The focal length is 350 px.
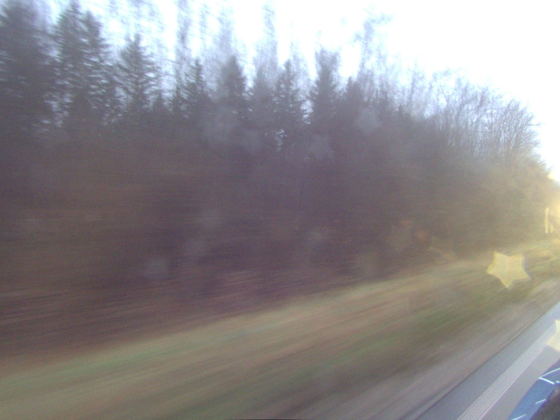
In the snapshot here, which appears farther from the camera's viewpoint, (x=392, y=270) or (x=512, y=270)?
(x=392, y=270)

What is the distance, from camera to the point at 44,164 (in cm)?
549

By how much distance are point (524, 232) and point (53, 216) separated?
886 inches

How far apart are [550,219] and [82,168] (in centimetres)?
2780

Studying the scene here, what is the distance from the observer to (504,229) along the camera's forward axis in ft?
67.3

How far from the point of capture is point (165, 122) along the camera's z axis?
7523mm

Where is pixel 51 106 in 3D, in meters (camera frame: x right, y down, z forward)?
(-4.49, -1.95, 6.68)

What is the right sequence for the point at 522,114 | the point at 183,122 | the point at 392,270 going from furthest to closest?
the point at 522,114 → the point at 392,270 → the point at 183,122

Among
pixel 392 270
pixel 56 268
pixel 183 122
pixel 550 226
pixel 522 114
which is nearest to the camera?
pixel 56 268

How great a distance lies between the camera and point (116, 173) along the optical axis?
6697 mm

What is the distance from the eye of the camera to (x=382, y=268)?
1247 cm

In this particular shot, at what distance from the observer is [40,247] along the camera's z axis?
6.00m

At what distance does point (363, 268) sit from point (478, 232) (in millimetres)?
8206

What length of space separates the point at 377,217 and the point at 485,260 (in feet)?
11.3

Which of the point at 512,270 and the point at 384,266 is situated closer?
the point at 512,270

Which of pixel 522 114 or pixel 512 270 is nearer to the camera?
pixel 512 270

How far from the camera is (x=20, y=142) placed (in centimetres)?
639

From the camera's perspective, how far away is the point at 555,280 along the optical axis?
759cm

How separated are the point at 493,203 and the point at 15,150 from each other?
20.7 metres

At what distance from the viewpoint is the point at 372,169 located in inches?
409

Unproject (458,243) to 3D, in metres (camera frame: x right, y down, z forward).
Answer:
(7.99, 1.43, 15.80)

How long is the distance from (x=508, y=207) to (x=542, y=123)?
4740cm

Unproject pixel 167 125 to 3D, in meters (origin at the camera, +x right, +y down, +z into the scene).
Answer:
(-2.57, -1.87, 7.85)
